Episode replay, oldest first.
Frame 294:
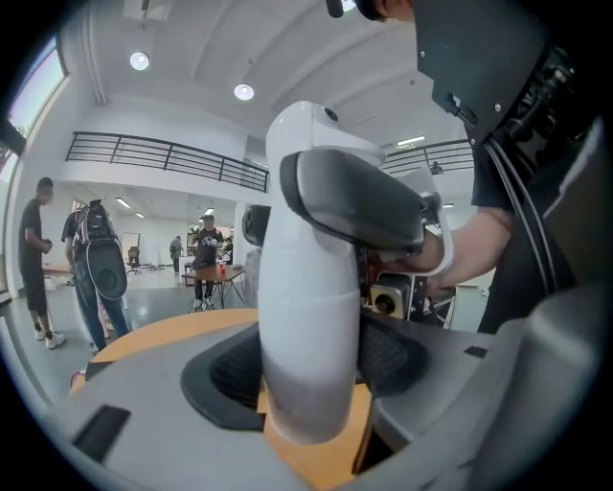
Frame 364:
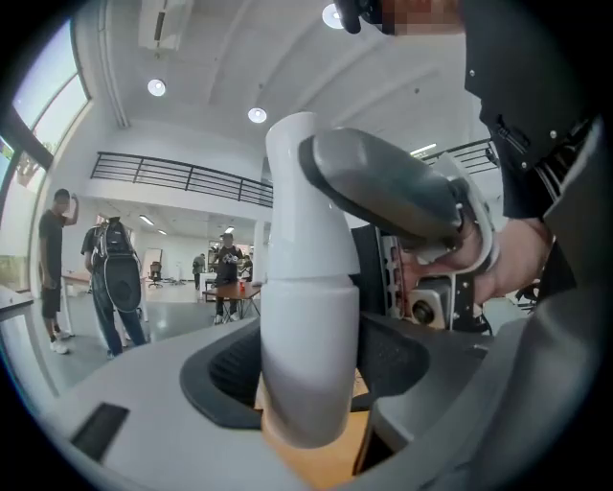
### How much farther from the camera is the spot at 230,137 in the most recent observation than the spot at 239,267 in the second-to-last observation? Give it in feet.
6.7ft

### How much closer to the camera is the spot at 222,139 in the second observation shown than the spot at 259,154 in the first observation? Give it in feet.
8.4ft

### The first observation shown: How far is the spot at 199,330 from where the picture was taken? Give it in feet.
About 2.2ft

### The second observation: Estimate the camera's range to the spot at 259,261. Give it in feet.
About 18.0ft

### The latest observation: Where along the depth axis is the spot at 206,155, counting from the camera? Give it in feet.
About 14.3ft

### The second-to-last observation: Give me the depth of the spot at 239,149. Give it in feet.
About 16.5ft

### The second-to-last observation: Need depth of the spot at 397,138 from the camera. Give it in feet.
About 19.7ft

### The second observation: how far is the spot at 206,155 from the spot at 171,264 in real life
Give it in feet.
About 23.8ft

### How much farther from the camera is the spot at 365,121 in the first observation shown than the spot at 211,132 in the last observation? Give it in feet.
3.9ft

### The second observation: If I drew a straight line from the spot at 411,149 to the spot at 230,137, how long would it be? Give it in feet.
About 29.4ft

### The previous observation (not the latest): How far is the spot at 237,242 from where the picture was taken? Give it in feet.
About 16.7ft

